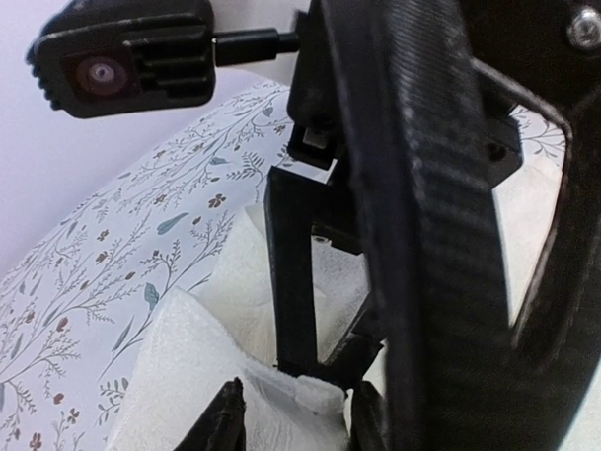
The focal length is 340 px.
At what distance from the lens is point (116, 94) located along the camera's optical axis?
0.082 m

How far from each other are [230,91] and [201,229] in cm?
31.9

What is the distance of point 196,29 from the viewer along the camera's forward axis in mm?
69

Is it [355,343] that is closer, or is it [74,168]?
[355,343]

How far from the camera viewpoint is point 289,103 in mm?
90

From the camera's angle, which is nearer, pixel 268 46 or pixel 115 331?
pixel 268 46

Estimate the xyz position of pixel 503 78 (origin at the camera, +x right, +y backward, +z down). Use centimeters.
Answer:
(3.3, -4.4, -2.4)

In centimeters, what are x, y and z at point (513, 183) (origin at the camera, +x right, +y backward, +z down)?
(12.6, -17.1, -2.5)

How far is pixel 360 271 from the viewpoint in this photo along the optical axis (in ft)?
0.553

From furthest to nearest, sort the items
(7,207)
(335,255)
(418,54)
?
(7,207) > (335,255) > (418,54)

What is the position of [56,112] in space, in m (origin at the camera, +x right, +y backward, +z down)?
(-0.325, -0.351, -0.150)

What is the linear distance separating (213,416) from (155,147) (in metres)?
0.439

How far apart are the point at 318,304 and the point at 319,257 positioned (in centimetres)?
3.2

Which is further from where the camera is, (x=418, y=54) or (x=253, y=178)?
(x=253, y=178)

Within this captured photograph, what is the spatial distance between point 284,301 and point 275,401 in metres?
0.053

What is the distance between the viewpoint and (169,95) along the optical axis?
0.087 meters

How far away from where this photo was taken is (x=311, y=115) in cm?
9.1

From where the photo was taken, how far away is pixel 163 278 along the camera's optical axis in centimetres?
22.2

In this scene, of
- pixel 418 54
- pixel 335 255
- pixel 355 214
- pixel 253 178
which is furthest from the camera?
pixel 253 178

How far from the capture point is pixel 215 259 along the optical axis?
217mm

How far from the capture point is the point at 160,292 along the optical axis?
212 mm

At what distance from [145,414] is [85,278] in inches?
7.49

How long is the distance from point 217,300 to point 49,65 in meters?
0.139
